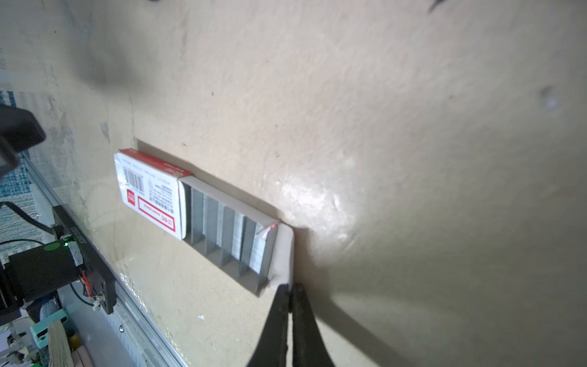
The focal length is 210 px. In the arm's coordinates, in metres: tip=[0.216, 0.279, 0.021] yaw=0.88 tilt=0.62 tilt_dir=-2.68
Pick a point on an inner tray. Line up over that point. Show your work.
Inner tray: at (222, 196)
Going straight down, the gripper lands at: (295, 289)
Gap right in the image ≈ -0.042 m
Gap up in the image ≈ 0.038 m
Image right, in the arm's axes = (cos(yaw), sin(yaw)) = (cos(0.88), sin(0.88)) = (0.637, 0.771)
Image up, in the arm's axes = (-sin(yaw), cos(yaw)) = (-0.771, 0.637)
Move = gap right × image right + gap up × image up = -0.042 × (0.637, 0.771) + 0.038 × (-0.771, 0.637) = (-0.056, -0.008) m
Goal = tip + move = (0.216, 0.279) + (-0.056, -0.008) = (0.160, 0.271) m
Distance to move = √((-0.056)² + (-0.008)²) = 0.057 m
Lined up before moving (within 0.02 m)? 0.057 ≥ 0.02, so no
